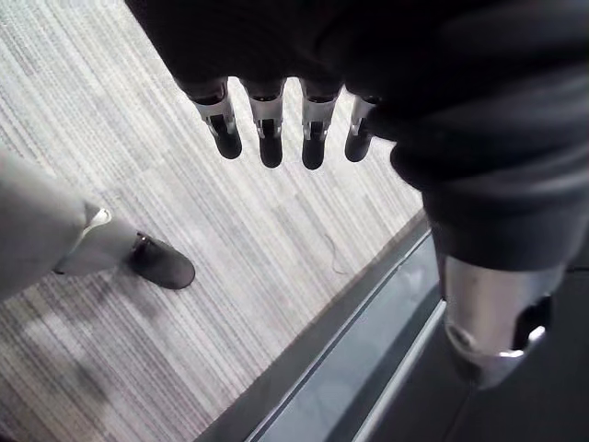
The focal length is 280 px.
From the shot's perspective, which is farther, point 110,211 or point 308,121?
point 110,211

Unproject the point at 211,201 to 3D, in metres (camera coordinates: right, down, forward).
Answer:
(-0.193, -0.059, 0.587)

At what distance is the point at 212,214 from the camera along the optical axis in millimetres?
582

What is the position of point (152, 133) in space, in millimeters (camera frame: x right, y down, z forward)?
(-298, -190, 553)

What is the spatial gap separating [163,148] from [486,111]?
61.2 cm

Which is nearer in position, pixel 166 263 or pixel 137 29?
pixel 166 263

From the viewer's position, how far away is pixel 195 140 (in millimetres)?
590

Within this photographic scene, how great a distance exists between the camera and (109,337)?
466 millimetres

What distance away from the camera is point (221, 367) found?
1.742ft

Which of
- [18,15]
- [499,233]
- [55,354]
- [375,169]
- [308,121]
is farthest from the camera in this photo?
[375,169]

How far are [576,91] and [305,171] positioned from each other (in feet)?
2.22

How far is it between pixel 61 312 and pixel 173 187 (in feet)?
0.90

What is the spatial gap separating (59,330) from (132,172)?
0.940 ft

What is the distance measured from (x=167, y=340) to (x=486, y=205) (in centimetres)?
56.1

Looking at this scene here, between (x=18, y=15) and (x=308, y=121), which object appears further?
(x=18, y=15)

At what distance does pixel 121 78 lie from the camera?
1.777 feet

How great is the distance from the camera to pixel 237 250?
1.948ft

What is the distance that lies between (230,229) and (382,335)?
375 mm

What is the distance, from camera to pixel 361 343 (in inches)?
20.56

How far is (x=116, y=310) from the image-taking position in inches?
18.79

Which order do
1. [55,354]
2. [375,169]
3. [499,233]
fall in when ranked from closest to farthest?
[499,233]
[55,354]
[375,169]

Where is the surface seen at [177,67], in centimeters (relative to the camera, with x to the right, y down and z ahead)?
(-3.8, -4.9, 8.5)

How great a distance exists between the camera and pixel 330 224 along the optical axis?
28.22 inches
